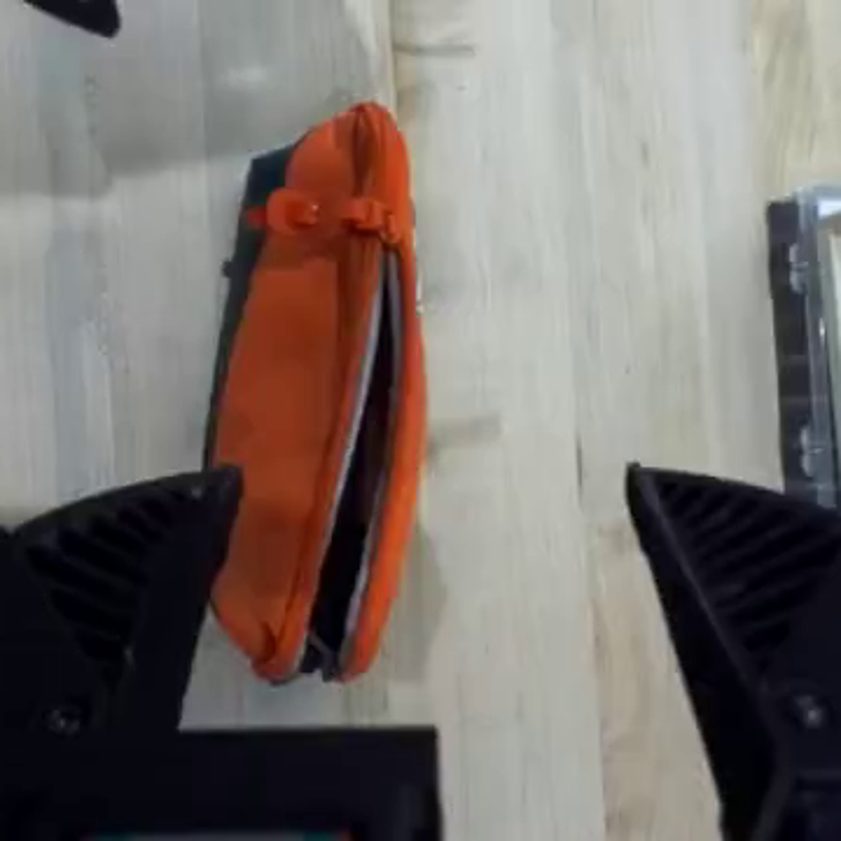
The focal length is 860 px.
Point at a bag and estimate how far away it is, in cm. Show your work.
Position in the image: (323, 400)
Endpoints: (297, 673), (341, 112)
Size in the image = √((341 − 297)² + (673 − 112)²) = 563 px
Real size ≈ 22.5 cm
Distance = focal length × real size ÷ size in the image = 860 × 22.5 ÷ 563 = 34.4 cm
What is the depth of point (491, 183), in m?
0.437
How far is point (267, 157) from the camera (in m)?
0.377
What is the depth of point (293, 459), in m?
0.323
